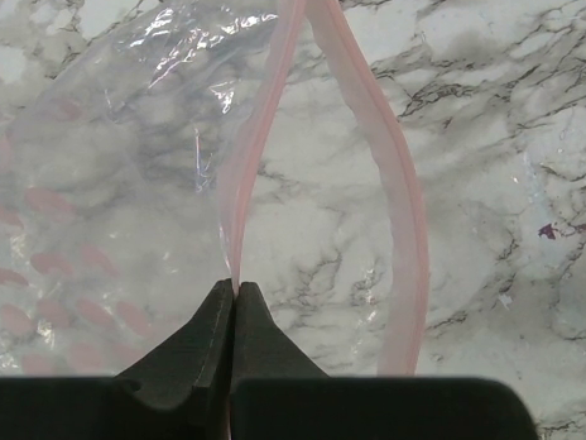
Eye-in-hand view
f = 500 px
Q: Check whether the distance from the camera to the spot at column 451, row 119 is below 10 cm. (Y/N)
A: N
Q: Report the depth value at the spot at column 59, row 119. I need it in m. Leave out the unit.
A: 0.376
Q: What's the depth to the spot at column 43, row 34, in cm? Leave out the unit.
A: 39.0
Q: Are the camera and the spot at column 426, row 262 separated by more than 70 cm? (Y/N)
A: N
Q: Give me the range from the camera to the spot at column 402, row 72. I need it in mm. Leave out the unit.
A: 318
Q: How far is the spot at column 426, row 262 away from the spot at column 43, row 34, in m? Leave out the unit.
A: 0.344
